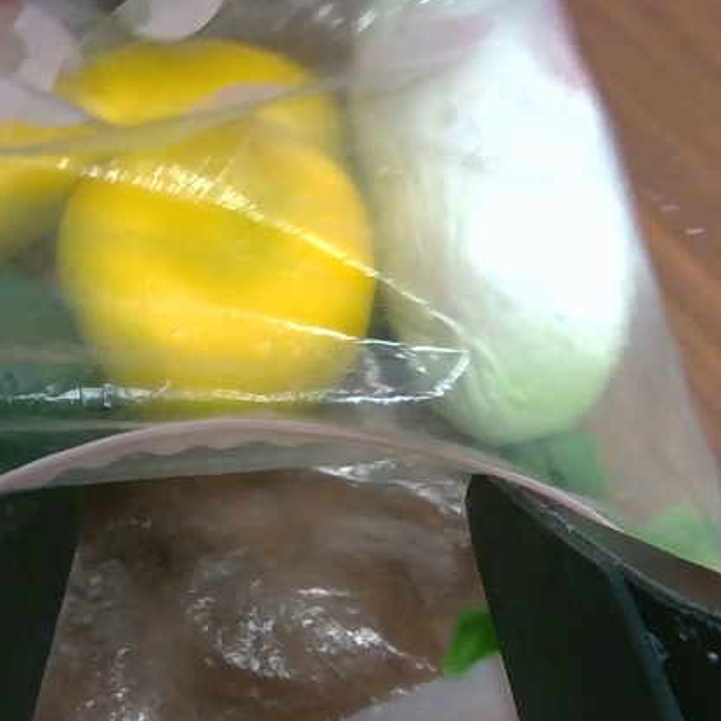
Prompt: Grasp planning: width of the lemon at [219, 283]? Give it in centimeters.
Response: 7.0 centimetres

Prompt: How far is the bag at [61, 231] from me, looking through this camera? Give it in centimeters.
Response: 15.6 centimetres

